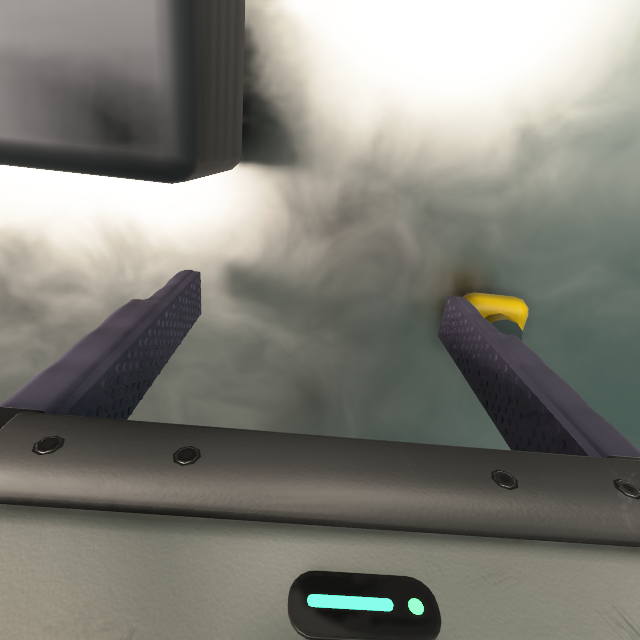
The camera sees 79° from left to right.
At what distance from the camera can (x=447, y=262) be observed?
0.771ft

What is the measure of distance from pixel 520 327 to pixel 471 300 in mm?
32

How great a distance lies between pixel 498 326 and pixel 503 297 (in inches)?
0.79

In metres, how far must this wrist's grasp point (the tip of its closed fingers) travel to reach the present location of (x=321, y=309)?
0.039

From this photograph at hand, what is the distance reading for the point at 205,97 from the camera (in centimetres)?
10.7

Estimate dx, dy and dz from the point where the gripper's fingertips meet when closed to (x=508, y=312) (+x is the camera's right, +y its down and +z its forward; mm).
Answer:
(101, 4, 5)

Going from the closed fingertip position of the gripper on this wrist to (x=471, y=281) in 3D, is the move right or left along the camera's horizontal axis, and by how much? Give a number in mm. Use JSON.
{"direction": "right", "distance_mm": 91}

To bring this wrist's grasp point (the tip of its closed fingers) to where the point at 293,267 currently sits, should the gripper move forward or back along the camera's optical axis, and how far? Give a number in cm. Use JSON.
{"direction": "forward", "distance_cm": 2.8}

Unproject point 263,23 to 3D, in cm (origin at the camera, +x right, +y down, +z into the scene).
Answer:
(-2.7, -14.2, 18.7)

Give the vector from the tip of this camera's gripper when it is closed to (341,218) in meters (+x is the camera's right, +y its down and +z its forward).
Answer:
(0.011, -0.050, 0.016)

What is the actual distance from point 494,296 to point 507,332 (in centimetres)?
2.2

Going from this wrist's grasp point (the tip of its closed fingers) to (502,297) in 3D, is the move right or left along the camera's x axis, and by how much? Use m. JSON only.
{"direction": "right", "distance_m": 0.100}

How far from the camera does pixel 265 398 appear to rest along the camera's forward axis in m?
0.274

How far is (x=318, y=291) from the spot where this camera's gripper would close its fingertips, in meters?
0.035

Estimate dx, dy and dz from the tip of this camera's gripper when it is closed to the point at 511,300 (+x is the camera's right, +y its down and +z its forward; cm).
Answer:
(10.4, -0.3, 0.7)

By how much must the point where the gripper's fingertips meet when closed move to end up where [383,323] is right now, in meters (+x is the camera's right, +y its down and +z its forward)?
(0.039, 0.010, 0.043)

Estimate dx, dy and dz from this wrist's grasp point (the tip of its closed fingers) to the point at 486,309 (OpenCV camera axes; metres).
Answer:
(0.089, 0.002, 0.005)

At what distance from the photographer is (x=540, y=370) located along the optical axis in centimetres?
13.8

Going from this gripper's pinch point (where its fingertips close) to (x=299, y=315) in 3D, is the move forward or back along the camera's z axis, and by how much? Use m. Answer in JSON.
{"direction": "forward", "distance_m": 0.040}

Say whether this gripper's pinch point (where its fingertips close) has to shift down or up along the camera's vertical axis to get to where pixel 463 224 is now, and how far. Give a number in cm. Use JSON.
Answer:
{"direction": "up", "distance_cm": 4.7}
